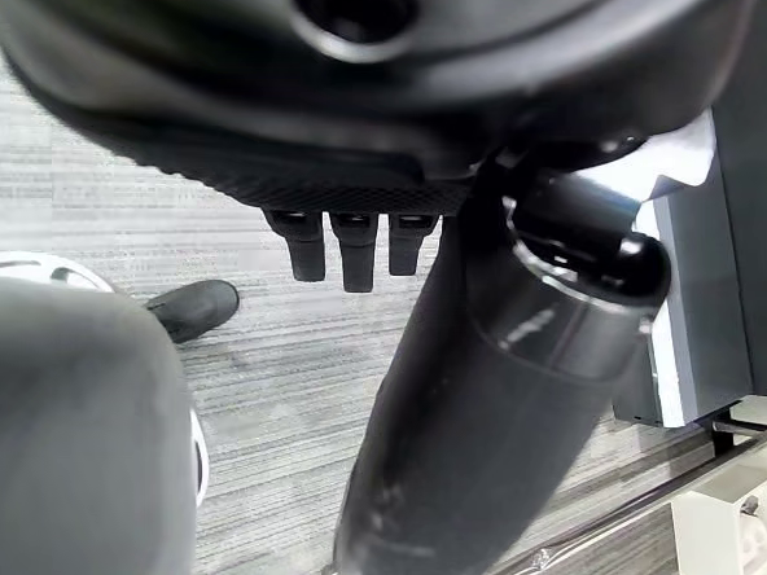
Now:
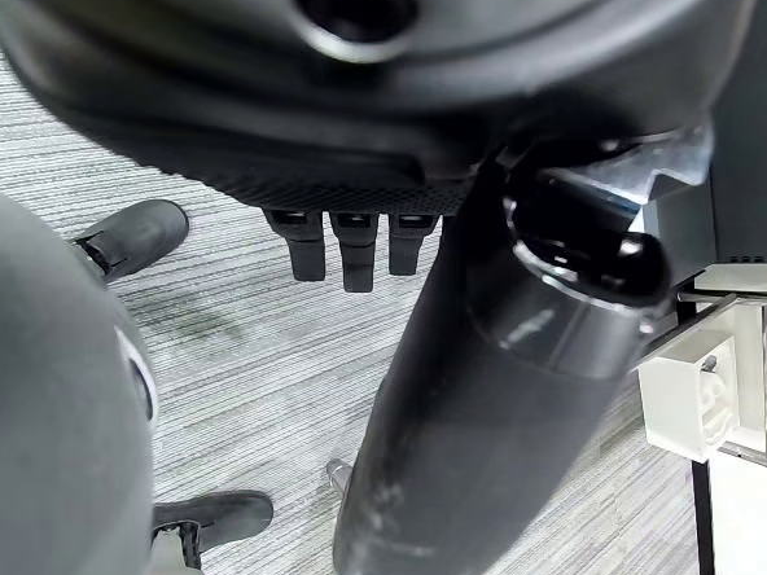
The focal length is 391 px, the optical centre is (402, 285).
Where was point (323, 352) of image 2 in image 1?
[337, 441]
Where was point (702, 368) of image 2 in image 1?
[742, 509]
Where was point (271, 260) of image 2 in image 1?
[305, 343]
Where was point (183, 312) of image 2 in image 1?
[214, 385]
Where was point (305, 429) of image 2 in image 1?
[306, 523]
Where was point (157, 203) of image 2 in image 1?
[215, 284]
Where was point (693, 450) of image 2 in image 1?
out of view
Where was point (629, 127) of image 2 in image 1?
on the gripper
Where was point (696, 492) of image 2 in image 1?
out of view
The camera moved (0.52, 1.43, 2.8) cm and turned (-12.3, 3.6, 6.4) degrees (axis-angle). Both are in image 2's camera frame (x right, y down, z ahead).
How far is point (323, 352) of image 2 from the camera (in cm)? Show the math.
Match in image 1: (337, 441)
Lens distortion: small
With the camera's turn undone = (337, 441) rotated by (12.3, -3.6, -6.4) degrees = (329, 358)
Shift in x = 329 - 323 = 6 px, too small to triangulate
Depth by eye ≈ 61.3 cm
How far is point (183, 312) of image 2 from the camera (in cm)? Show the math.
Match in image 1: (214, 385)
Lens distortion: small
With the camera's turn undone = (214, 385) rotated by (12.3, -3.6, -6.4) degrees = (198, 322)
Shift in x = 198 - 183 = 15 px
Pixels from centre = 198 - 402 = -204 px
Depth = (focal length × move right - pixels from centre × move ahead) / shift = (391 × 0.52 - (-204) × 2.8) / 15 = (203.32 - (-571.2)) / 15 = 774.52 / 15 = 51.6 cm
